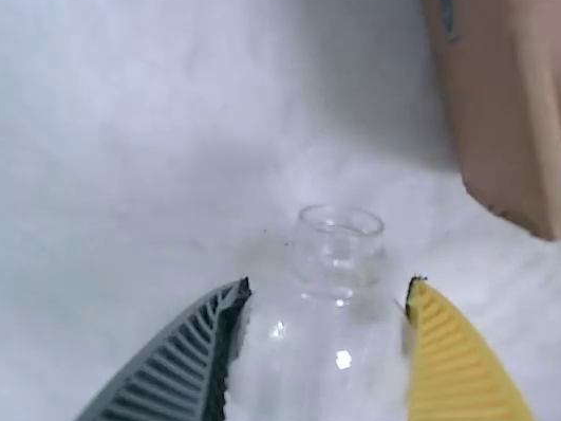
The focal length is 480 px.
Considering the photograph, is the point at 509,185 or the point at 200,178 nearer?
the point at 509,185

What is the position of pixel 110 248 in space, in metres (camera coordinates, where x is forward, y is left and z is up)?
(0.142, 0.050, -0.011)

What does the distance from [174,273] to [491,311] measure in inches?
3.67

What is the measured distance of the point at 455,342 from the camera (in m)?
0.097

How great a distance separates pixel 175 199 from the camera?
0.137m

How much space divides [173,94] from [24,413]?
0.116 m

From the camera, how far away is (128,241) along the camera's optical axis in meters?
0.141

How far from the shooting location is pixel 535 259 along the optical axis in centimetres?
13.0

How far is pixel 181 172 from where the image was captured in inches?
5.31

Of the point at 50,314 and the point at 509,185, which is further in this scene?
the point at 50,314

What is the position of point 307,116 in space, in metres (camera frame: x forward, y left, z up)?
(0.128, -0.007, 0.025)

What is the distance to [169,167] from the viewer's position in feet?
0.443

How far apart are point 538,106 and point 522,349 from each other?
9.4 cm

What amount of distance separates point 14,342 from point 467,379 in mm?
136

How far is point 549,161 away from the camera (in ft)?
0.236

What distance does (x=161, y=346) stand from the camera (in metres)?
0.098
